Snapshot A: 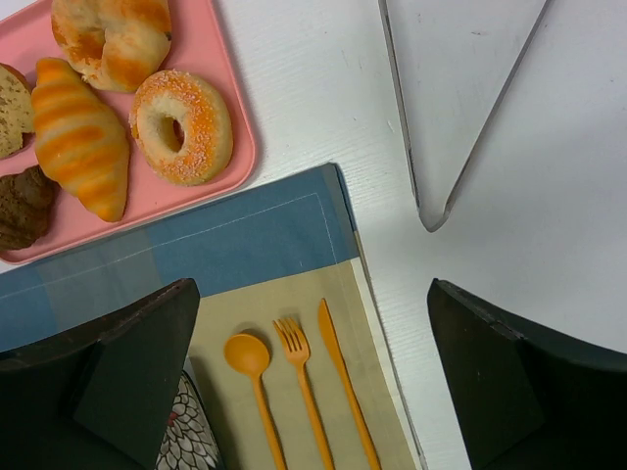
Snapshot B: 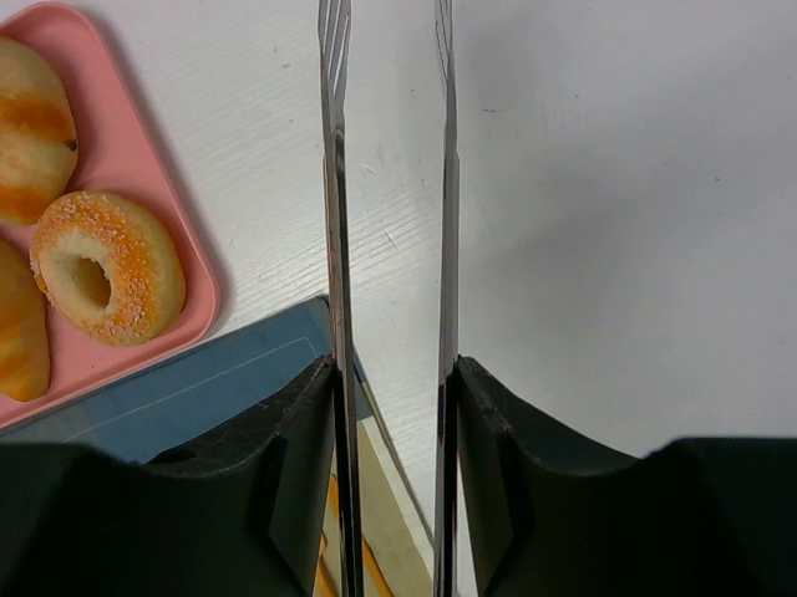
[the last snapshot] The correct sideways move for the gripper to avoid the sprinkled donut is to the right.
